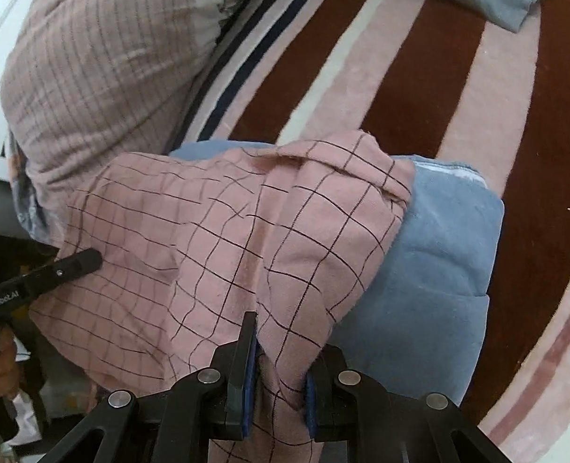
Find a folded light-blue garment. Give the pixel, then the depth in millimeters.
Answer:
(430, 267), 122 millimeters

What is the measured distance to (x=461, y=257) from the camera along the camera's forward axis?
11.9 centimetres

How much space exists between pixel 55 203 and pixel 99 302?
253mm

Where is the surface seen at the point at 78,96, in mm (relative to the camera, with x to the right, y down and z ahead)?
(-243, -167, 252)

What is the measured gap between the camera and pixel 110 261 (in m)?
0.198

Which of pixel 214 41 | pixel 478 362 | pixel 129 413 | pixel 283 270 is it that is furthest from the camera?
pixel 214 41

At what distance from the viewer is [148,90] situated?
0.313m

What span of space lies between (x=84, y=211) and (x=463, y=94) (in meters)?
0.330

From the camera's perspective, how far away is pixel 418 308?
117mm

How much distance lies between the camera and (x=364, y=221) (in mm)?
104

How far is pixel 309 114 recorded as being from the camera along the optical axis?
10.68 inches

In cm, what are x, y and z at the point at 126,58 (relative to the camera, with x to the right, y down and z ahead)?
(-18.3, -20.9, 26.0)

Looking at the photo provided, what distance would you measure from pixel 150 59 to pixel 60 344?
0.326 meters

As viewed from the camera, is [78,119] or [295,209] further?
[78,119]

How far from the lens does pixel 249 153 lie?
0.524ft

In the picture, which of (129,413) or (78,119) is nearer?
(129,413)

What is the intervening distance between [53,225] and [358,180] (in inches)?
18.26

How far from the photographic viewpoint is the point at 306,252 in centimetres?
10.3

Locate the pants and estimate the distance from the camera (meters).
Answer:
(185, 248), 0.144 meters
